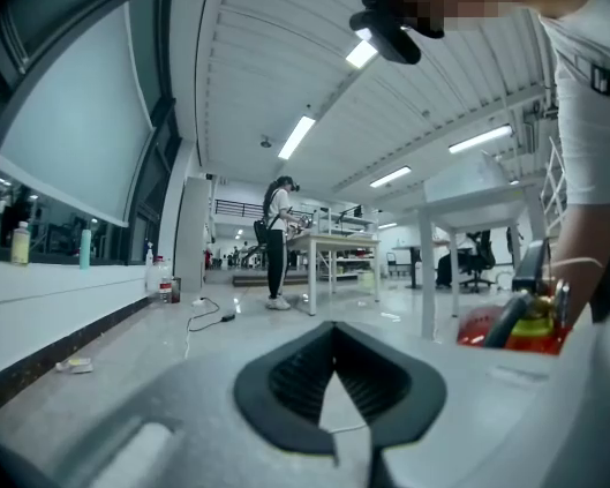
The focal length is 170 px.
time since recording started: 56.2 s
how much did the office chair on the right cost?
i can't tell the chair's price from a photo.
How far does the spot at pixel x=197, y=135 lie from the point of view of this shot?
8 feet
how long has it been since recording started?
56.2 seconds
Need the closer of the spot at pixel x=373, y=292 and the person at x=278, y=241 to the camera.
The person at x=278, y=241
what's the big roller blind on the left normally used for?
blocking light from the window
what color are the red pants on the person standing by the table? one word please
black
